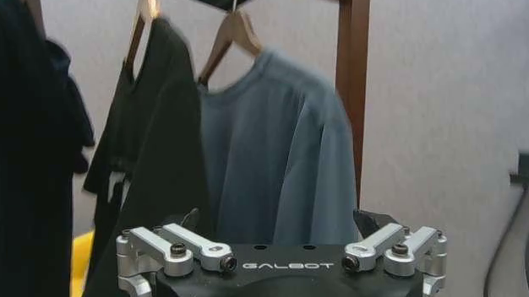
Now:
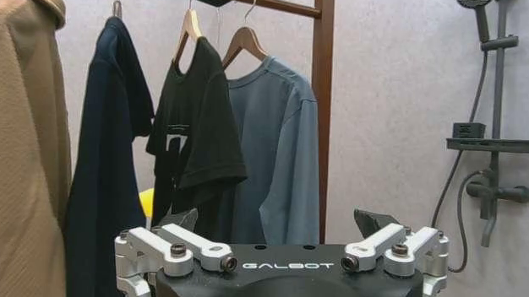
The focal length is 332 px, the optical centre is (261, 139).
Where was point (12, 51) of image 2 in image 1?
out of view
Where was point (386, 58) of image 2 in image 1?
[422, 68]
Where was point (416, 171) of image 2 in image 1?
[462, 209]
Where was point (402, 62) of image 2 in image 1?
[443, 73]
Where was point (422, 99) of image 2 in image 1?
[471, 119]
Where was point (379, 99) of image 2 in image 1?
[413, 118]
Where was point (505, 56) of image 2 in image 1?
out of view
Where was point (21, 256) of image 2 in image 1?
out of view
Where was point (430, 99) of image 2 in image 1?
[481, 120]
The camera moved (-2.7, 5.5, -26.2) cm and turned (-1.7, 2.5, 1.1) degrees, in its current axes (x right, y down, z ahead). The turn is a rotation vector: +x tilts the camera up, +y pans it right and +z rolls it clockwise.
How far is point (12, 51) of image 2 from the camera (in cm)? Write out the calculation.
Same point in image 1: out of view, so can't triangulate
Depth by eye ≈ 37.4 cm
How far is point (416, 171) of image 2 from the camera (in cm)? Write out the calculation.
Same point in image 1: (462, 209)
Lens distortion: small
Corrected for the turn = (462, 209) rotated by (1.7, -2.5, -1.1) degrees = (443, 194)
Parallax in x = 443 − 416 = 27 px
Pixels from centre = 443 − 261 = 182 px
Depth = (focal length × move right − pixels from centre × move ahead) / parallax = (332 × (-2.7) − 182 × (-26.2)) / 27 = (-896.4 − (-4768.4)) / 27 = 3872 / 27 = 143.4 cm
